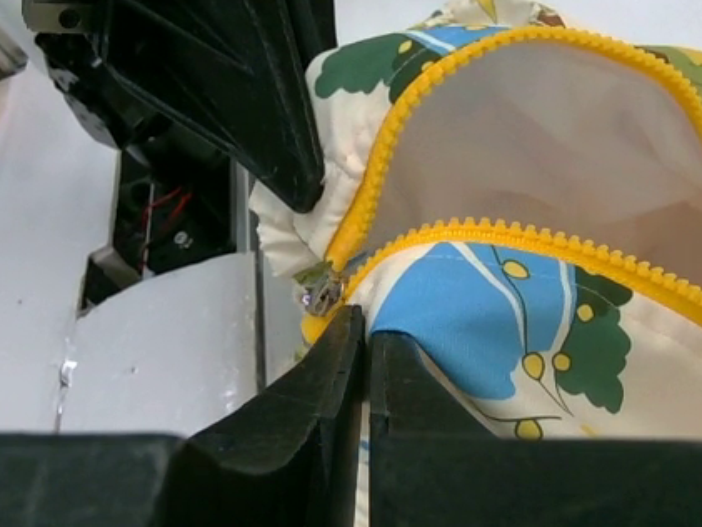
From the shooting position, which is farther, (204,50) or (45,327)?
(45,327)

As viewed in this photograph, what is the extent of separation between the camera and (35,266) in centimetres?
55.3

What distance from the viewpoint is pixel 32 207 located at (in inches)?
23.49

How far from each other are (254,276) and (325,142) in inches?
11.72

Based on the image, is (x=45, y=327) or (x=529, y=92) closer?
(x=529, y=92)

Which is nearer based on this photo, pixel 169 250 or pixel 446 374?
pixel 446 374

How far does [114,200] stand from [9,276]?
105mm

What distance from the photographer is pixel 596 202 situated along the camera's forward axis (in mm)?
183

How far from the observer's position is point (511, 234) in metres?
0.141

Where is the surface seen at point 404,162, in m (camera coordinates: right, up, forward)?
(0.013, 0.024, 0.156)

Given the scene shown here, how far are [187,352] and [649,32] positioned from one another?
15.51 inches

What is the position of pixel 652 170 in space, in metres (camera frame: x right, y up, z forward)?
(0.088, 0.027, 0.184)

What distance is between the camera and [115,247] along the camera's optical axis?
52.9 centimetres

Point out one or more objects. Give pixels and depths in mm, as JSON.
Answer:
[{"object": "zipper slider", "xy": [319, 291], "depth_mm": 173}]

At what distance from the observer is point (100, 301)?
505 mm

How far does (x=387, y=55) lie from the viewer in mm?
156

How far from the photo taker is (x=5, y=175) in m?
0.638

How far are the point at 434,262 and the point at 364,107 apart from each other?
4.6 cm
